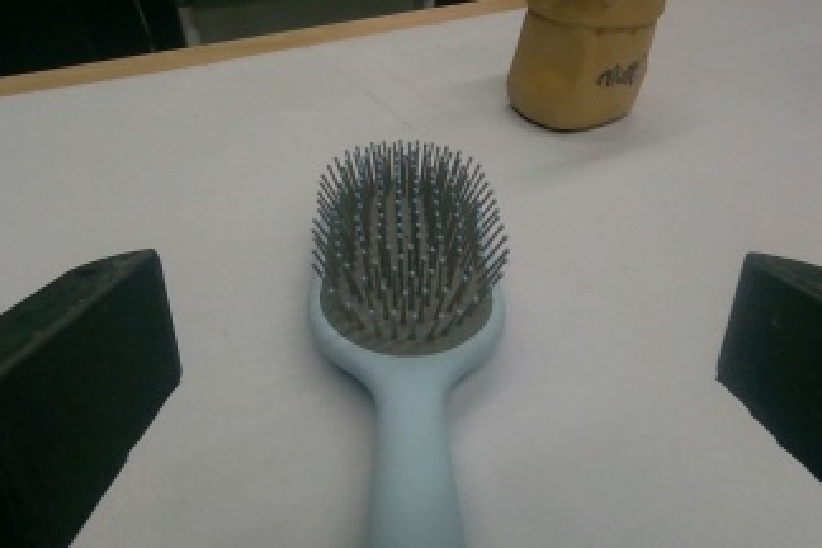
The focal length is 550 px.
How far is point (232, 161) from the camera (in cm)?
30.0
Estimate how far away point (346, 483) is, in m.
0.17
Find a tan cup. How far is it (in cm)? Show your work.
Location: (579, 62)
Opposite edges: (511, 65), (645, 65)
Apparent size = 645 - 511 = 134 px
Physical size ≈ 7.8 cm
Depth = focal length × physical size / apparent size = 550 × 7.8 / 134 = 32.0 cm
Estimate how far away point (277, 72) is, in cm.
39.3
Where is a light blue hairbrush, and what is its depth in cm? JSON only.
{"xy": [414, 356], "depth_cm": 17.6}
